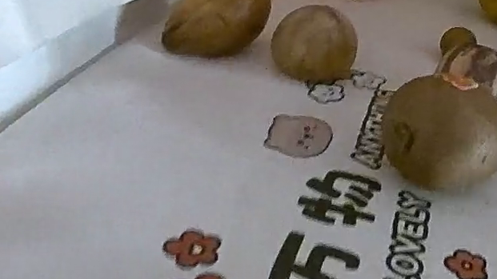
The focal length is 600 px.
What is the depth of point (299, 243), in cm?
23.5
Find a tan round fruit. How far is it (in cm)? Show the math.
Pixel: (316, 42)
Edges: (271, 43), (357, 43)
Size in the image = 357 - 271 = 86 px
Physical size ≈ 5.1 cm
Distance from the camera = focal length · physical size / size in the image = 600 · 5.1 / 86 = 35.6 cm
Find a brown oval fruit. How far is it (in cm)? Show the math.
Pixel: (446, 133)
Edges: (445, 79), (445, 189)
Size in the image = 189 - 79 = 110 px
Physical size ≈ 4.8 cm
Distance from the camera = focal length · physical size / size in the image = 600 · 4.8 / 110 = 26.2 cm
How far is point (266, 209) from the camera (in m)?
0.250
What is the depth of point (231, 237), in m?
0.233
